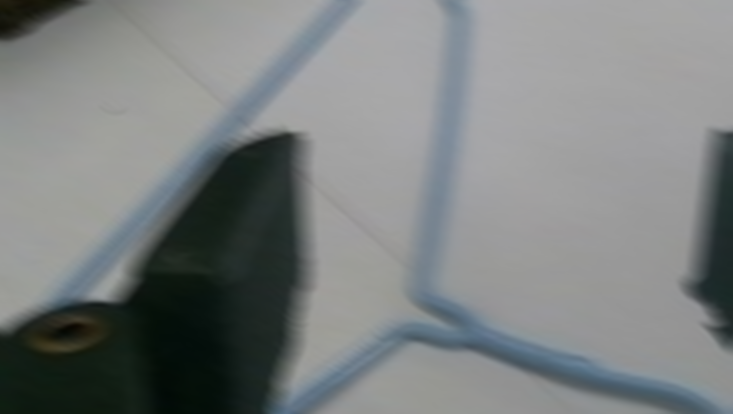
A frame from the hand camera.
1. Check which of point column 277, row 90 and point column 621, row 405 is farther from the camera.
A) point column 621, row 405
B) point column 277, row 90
B)
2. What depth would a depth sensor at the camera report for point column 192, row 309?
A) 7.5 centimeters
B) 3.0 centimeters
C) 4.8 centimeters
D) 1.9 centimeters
A)
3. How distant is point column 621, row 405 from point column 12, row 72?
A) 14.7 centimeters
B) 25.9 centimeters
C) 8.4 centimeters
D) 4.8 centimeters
B)
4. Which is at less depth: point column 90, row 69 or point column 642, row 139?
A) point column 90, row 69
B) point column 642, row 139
B)
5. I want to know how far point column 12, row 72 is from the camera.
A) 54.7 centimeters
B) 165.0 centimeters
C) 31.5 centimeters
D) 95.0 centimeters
C)
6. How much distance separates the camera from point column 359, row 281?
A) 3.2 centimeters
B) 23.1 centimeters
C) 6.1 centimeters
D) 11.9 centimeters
B)
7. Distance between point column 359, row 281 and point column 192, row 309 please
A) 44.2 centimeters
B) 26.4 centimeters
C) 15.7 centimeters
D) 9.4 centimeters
C)
